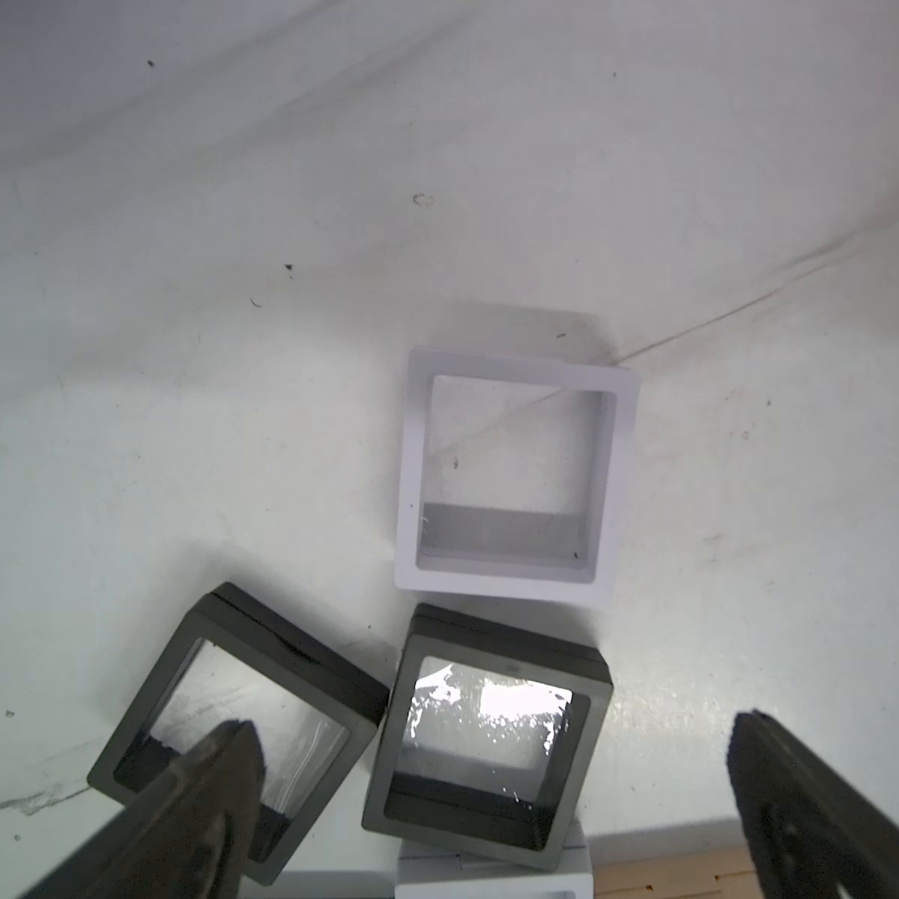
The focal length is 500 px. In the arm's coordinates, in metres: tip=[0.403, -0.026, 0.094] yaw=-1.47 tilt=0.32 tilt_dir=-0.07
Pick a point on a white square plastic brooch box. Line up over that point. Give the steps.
White square plastic brooch box: pixel (488, 551)
Where the gripper would land: (466, 588)
Offset right in the image ≈ 0.008 m
Offset up in the image ≈ 0.007 m
Image right, in the arm's axes = (cos(yaw), sin(yaw)) = (cos(-1.47), sin(-1.47)) = (0.101, -0.995)
Image up, in the arm's axes = (-sin(yaw), cos(yaw)) = (0.995, 0.101)
Move = offset right × image right + offset up × image up = 0.008 × (0.101, -0.995) + 0.007 × (0.995, 0.101) = (0.008, -0.007) m
Goal = tip + move = (0.403, -0.026) + (0.008, -0.007) = (0.411, -0.033) m
Length of the move = √(0.008² + (-0.007)²) = 0.011 m
Lined up to begin with (within 0.02 m)? 0.011 < 0.02, so yes
